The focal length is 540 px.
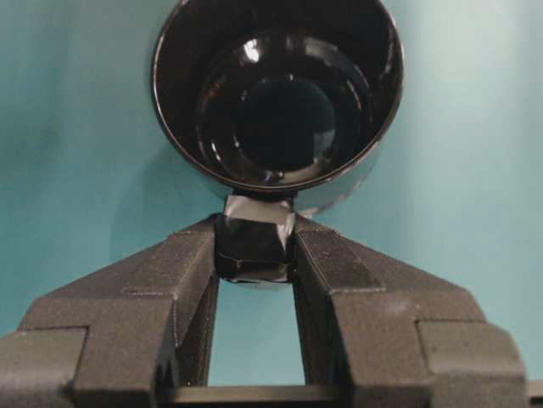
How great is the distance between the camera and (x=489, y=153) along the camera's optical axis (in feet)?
0.694

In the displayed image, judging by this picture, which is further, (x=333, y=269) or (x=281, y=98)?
(x=281, y=98)

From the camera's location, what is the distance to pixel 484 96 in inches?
8.51

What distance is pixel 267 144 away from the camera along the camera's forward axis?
193 mm

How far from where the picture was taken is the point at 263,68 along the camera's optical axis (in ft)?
0.624

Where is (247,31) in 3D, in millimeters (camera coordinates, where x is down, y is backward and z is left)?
(-57, -181, 5)

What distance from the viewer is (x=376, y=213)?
0.677 feet

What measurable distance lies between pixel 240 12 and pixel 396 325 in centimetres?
12.1

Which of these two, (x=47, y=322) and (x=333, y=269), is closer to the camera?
(x=47, y=322)

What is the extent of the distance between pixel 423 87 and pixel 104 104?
5.03 inches

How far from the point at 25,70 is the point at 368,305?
7.19 inches

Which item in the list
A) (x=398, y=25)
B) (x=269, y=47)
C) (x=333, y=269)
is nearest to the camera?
(x=333, y=269)

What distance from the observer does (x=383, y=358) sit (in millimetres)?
83

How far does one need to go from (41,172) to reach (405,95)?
147 millimetres

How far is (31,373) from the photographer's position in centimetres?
7.7

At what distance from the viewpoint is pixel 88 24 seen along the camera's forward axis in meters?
0.222

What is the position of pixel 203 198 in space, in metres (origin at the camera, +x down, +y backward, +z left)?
(-0.001, -0.207, 0.022)

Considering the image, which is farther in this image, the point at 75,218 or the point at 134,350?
the point at 75,218

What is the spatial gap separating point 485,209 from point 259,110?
95 mm

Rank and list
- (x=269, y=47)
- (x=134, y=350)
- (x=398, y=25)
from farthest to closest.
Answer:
(x=398, y=25) > (x=269, y=47) > (x=134, y=350)

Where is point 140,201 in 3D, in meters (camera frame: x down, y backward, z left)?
(0.000, -0.207, 0.046)

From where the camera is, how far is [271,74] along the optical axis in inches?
7.53

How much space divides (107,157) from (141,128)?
0.057 ft
